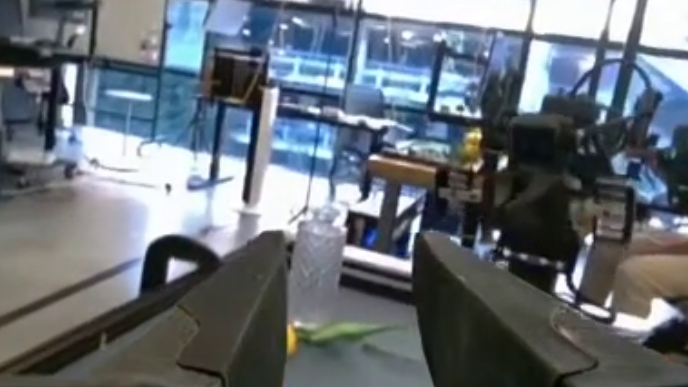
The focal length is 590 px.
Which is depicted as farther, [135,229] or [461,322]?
[135,229]

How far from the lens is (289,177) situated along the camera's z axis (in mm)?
4729

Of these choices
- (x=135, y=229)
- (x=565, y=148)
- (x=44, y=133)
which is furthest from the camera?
(x=44, y=133)

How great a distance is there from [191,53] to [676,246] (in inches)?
167.16

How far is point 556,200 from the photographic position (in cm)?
55.9

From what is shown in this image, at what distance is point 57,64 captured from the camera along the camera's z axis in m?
3.945

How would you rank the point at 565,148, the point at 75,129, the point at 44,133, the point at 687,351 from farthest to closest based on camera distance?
the point at 75,129 → the point at 44,133 → the point at 687,351 → the point at 565,148

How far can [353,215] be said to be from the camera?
113.29 inches

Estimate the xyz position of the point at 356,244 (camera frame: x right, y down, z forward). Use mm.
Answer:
(53, 239, 2835)

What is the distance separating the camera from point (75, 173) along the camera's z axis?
4328 mm

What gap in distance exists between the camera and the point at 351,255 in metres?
0.901

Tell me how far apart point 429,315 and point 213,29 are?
5.303m

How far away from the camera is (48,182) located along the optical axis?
401.9 centimetres

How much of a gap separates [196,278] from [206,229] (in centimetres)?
310.1

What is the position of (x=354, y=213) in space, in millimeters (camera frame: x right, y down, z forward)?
(46, 94, 2887)

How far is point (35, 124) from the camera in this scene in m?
4.501

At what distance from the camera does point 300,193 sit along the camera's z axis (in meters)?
4.614

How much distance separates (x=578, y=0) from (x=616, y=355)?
4806 mm

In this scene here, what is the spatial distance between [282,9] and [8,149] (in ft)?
8.043

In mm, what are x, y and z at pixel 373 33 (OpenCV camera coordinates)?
(229, -1308, 4773)

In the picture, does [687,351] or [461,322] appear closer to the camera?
[461,322]

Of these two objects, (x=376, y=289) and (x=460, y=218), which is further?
(x=376, y=289)

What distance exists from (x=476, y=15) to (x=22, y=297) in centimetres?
366.9
